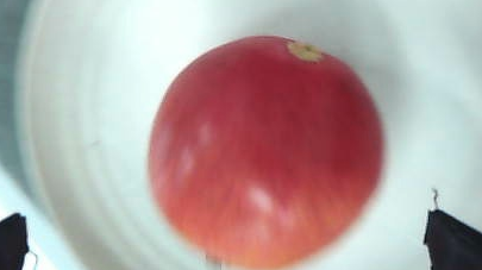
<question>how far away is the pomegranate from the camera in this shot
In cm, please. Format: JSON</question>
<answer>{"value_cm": 14.4}</answer>
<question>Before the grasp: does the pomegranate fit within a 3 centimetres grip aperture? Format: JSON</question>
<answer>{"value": false}</answer>
